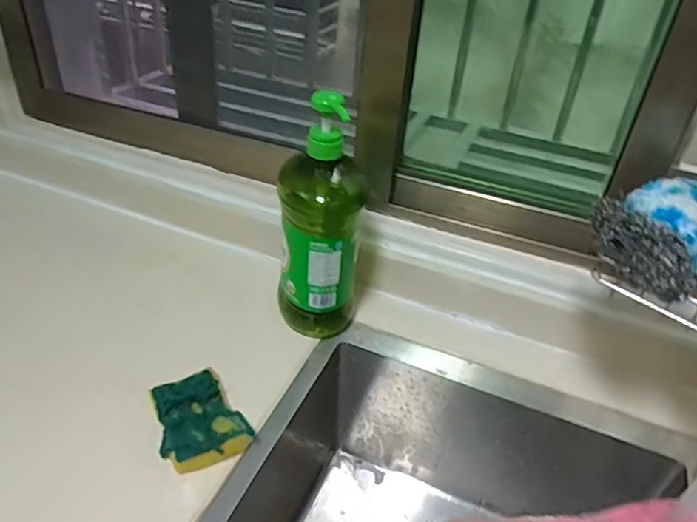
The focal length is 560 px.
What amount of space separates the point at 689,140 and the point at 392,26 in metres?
0.65

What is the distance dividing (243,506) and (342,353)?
21.1 cm

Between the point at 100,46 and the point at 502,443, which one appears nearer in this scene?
the point at 502,443

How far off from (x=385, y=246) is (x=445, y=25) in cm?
50.4

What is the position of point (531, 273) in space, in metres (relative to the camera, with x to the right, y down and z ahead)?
(0.216, 0.014, 0.658)

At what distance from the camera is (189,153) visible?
108.0 cm

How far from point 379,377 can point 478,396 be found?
5.15 inches

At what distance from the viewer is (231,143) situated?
1.09 metres

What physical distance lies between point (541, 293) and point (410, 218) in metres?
0.19

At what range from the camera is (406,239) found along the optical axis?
0.70m

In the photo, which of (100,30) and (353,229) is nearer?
(353,229)

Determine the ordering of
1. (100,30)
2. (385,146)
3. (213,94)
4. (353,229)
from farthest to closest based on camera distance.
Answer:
(100,30), (213,94), (385,146), (353,229)

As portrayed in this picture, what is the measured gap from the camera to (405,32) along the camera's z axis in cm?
58.6

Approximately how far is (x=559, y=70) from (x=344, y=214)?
786 mm

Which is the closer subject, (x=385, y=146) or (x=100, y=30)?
(x=385, y=146)

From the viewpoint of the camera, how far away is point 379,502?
0.73 m

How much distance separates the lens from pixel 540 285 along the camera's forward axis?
65.5cm

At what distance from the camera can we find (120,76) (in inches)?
43.75

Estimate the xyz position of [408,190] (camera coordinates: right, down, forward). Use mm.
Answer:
(86, -101, 799)

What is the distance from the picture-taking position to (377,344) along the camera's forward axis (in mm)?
650

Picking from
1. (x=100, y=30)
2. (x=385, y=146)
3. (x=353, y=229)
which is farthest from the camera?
(x=100, y=30)

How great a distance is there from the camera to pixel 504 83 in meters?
1.05

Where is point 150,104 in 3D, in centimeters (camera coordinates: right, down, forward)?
(-40.4, -31.9, 113.7)
